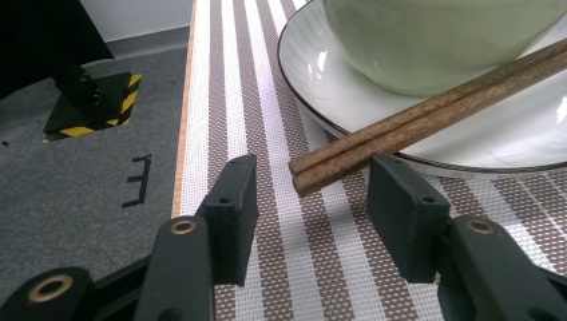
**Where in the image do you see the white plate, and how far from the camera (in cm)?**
(x=314, y=80), 18 cm

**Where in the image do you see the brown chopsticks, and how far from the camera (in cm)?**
(x=428, y=111), 11 cm

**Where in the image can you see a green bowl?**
(x=428, y=40)

